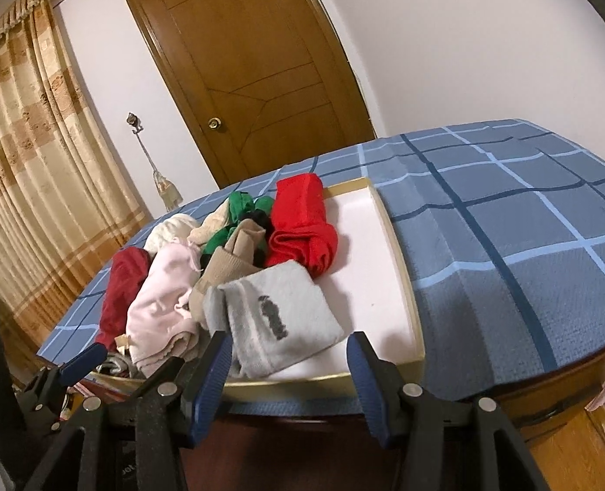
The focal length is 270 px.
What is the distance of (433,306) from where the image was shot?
0.544 ft

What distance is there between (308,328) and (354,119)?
4.696 ft

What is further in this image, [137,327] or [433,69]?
[433,69]

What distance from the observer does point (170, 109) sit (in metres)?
1.131

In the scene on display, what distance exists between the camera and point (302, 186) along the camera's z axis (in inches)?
11.71

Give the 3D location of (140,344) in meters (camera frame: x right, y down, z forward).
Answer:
(-0.138, 0.082, 0.187)

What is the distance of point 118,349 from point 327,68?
1.473 meters

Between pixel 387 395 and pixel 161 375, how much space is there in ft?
0.419

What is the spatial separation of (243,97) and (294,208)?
47.66 inches

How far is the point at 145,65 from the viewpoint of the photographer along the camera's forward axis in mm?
980

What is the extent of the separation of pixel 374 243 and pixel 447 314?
0.367 feet

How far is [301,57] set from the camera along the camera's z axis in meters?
1.141

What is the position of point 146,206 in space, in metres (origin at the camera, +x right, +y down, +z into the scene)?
(-0.884, -0.240, 1.332)

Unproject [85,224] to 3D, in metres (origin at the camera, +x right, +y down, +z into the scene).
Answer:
(-1.231, -0.153, 1.159)

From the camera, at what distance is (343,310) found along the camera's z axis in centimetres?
19.6

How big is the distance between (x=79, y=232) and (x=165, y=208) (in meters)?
0.578

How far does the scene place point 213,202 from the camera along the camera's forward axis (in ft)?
2.035

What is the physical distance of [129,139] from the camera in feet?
3.745

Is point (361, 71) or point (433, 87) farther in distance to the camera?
point (361, 71)

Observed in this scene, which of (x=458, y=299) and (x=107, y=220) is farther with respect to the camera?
(x=107, y=220)

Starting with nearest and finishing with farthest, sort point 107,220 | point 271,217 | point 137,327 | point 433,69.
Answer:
point 137,327 → point 271,217 → point 433,69 → point 107,220

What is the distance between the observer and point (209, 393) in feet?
0.249

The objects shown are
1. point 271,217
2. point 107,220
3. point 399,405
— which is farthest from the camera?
point 107,220
